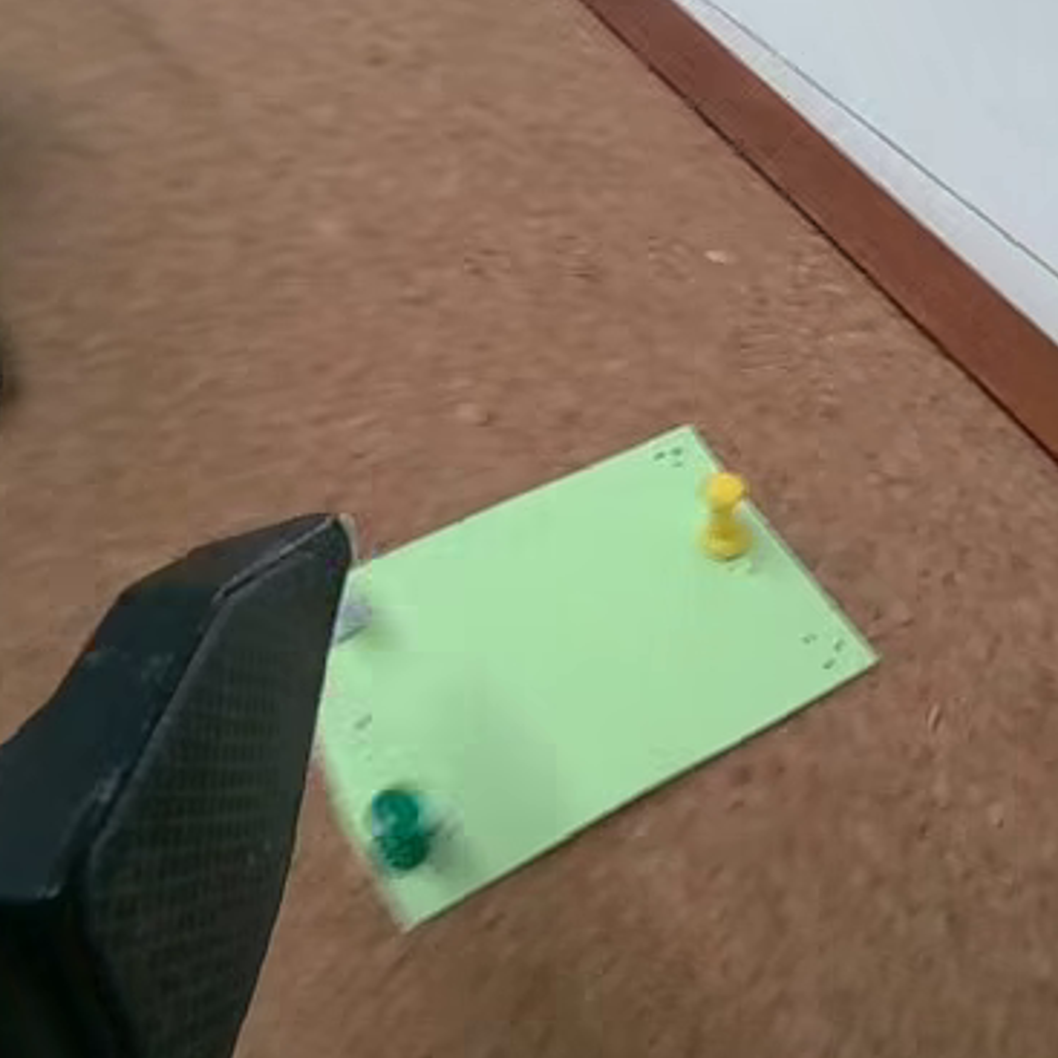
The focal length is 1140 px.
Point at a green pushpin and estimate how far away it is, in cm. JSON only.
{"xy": [399, 828], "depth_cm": 14.4}
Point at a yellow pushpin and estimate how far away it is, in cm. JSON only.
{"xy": [722, 517], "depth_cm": 17.1}
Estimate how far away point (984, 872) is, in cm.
14.8
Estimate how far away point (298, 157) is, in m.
0.229
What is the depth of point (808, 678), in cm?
16.3
